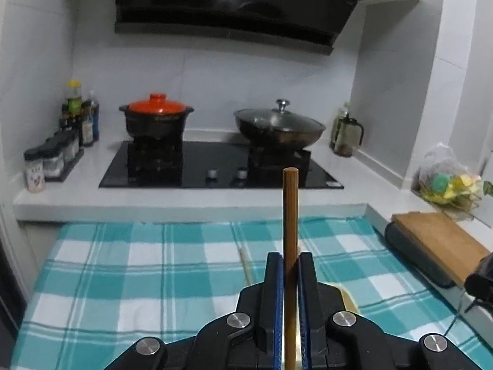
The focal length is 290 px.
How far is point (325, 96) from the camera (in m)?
1.309
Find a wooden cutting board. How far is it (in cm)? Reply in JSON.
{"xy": [457, 252], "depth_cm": 63.0}
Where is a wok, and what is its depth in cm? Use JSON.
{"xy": [277, 128], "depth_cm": 88.5}
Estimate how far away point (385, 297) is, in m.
0.575
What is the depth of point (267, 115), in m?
0.970
